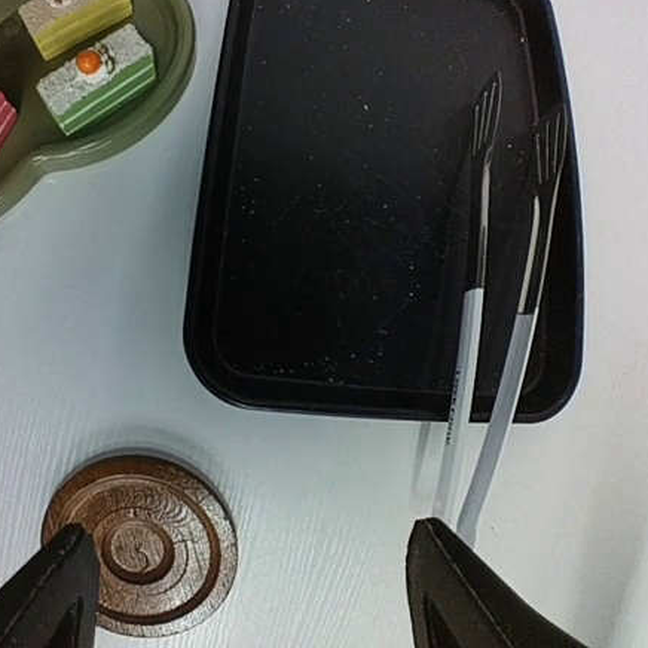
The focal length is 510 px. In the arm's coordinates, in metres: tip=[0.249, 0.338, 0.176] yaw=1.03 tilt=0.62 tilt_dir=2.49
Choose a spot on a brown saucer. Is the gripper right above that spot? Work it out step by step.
Brown saucer: at (158, 525)
Where the gripper would land: (227, 438)
Error right in the image ≈ -0.039 m
Error up in the image ≈ -0.048 m
Image right, in the arm's axes = (cos(yaw), sin(yaw)) = (cos(1.03), sin(1.03)) = (0.515, 0.857)
Image up, in the arm's axes = (-sin(yaw), cos(yaw)) = (-0.857, 0.515)
Move = error right * image right + error up * image up = -0.039 * (0.515, 0.857) + (-0.048) * (-0.857, 0.515) = (0.021, -0.058) m
Goal = tip + move = (0.249, 0.338) + (0.021, -0.058) = (0.270, 0.280) m
Distance to move = sqrt(0.021^2 + (-0.058)^2) = 0.062 m
Lined up (within 0.02 m)? 0.062 >= 0.02, so no
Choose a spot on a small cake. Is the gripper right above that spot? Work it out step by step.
Small cake: at (112, 72)
Where the gripper would land: (227, 438)
Error right in the image ≈ -0.061 m
Error up in the image ≈ 0.192 m
Image right, in the arm's axes = (cos(yaw), sin(yaw)) = (cos(1.03), sin(1.03)) = (0.515, 0.857)
Image up, in the arm's axes = (-sin(yaw), cos(yaw)) = (-0.857, 0.515)
Move = error right * image right + error up * image up = -0.061 * (0.515, 0.857) + 0.192 * (-0.857, 0.515) = (-0.196, 0.047) m
Goal = tip + move = (0.249, 0.338) + (-0.196, 0.047) = (0.053, 0.385) m
Distance to move = sqrt((-0.196)^2 + 0.047^2) = 0.202 m
Lined up (within 0.02 m)? 0.202 >= 0.02, so no
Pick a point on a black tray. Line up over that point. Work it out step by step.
Black tray: at (366, 39)
Where the gripper would land: (227, 438)
Error right in the image ≈ 0.094 m
Error up in the image ≈ 0.253 m
Image right, in the arm's axes = (cos(yaw), sin(yaw)) = (cos(1.03), sin(1.03)) = (0.515, 0.857)
Image up, in the arm's axes = (-sin(yaw), cos(yaw)) = (-0.857, 0.515)
Move = error right * image right + error up * image up = 0.094 * (0.515, 0.857) + 0.253 * (-0.857, 0.515) = (-0.168, 0.211) m
Goal = tip + move = (0.249, 0.338) + (-0.168, 0.211) = (0.081, 0.549) m
Distance to move = sqrt((-0.168)^2 + 0.211^2) = 0.270 m
Lined up already (within 0.02 m)? 0.270 >= 0.02, so no
